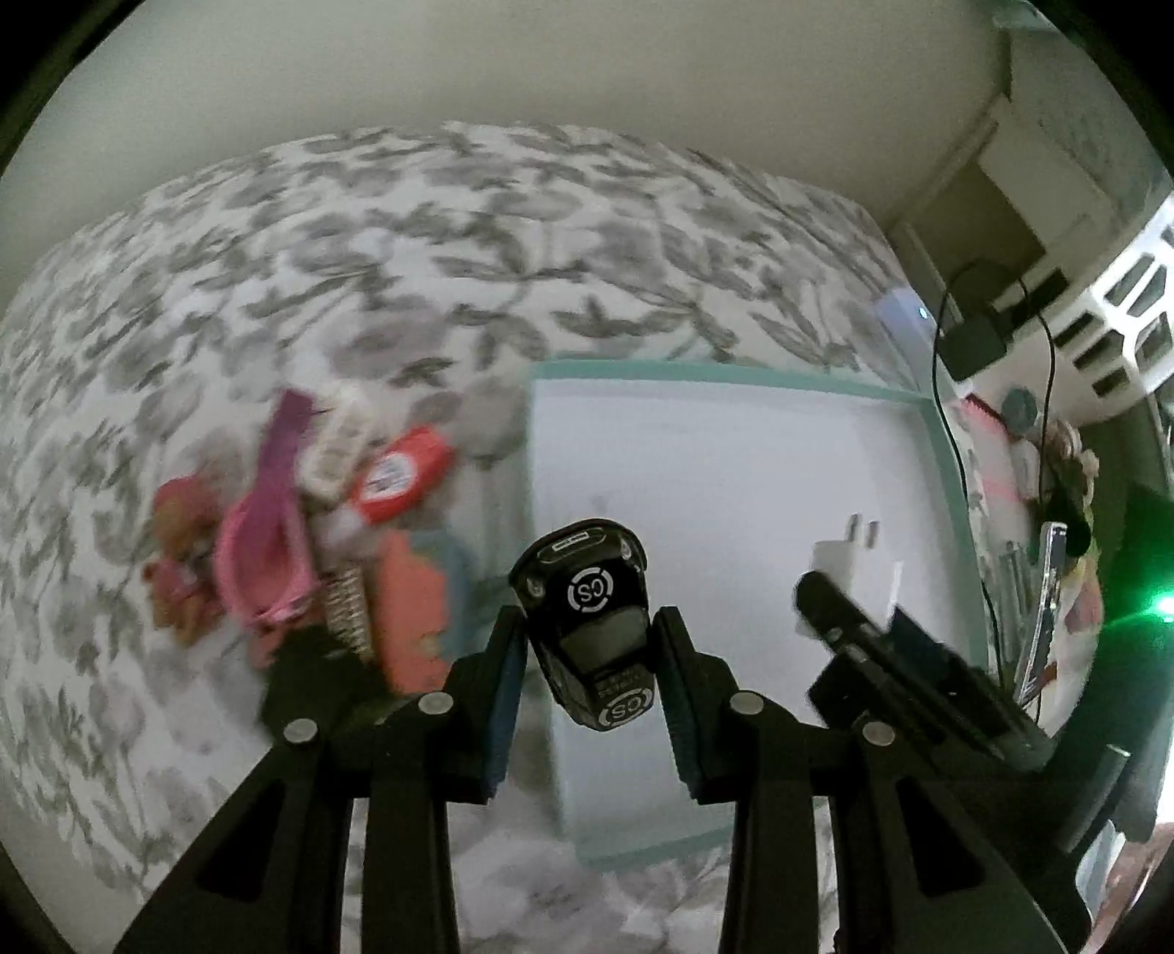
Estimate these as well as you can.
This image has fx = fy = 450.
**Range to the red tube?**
18.9 centimeters

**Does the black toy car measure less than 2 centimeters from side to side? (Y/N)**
N

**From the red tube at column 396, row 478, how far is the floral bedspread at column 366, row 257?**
17.2 centimeters

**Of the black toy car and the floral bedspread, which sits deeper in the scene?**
the floral bedspread

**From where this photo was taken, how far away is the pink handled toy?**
15.5 centimeters

